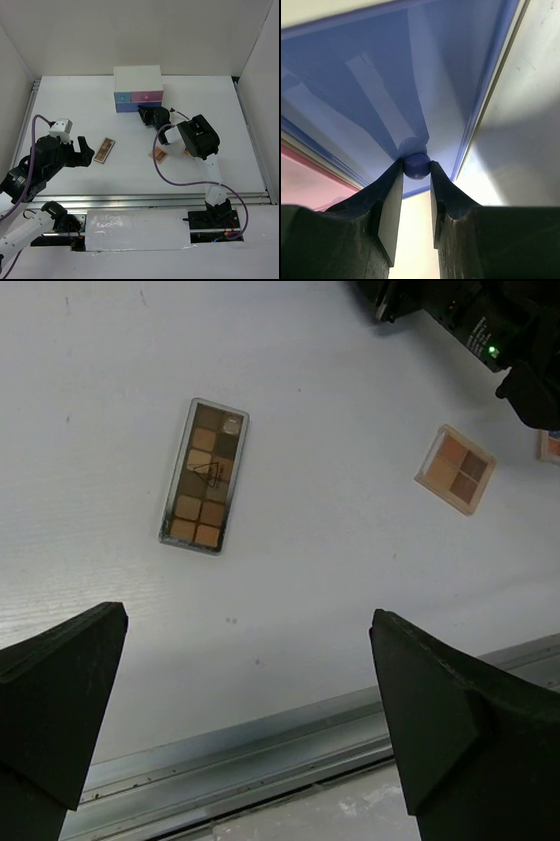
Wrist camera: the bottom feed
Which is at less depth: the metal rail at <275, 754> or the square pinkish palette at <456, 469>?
That's the metal rail.
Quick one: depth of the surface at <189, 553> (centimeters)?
Its depth is about 37.5 cm.
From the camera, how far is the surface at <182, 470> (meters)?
That's 0.379 m.
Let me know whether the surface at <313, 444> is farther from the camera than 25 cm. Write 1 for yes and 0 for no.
1
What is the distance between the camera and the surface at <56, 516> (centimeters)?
35.1 cm or so.
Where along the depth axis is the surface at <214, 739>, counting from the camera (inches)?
It's about 14.2 in away.
